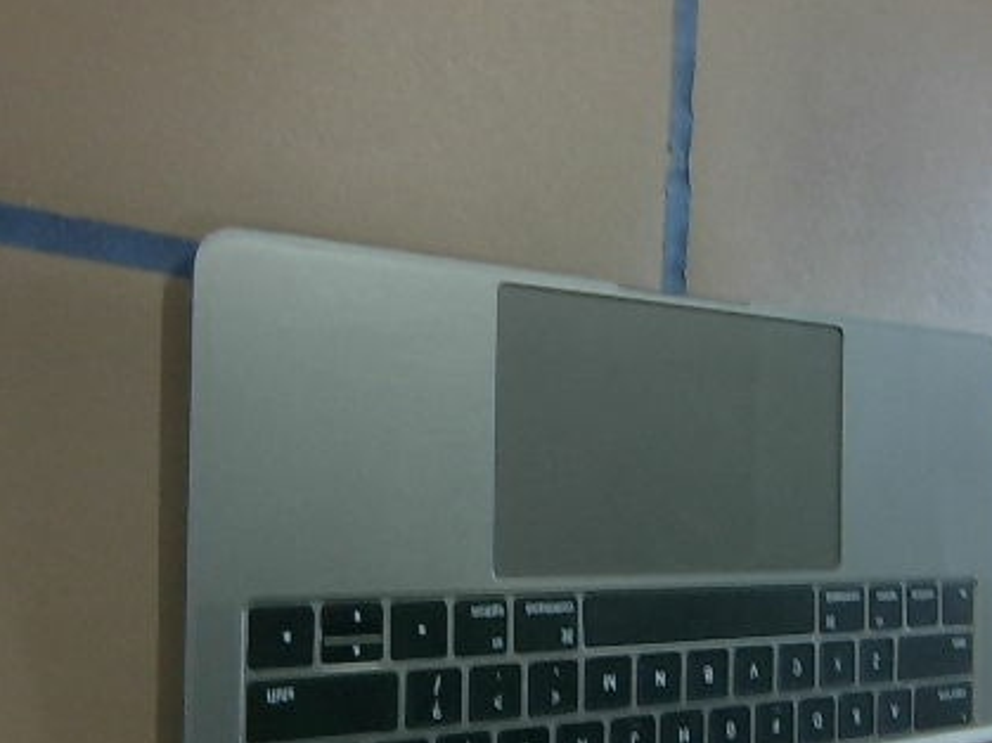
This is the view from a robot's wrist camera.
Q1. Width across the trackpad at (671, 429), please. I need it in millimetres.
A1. 85 millimetres

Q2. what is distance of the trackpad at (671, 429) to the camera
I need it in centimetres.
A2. 35 centimetres

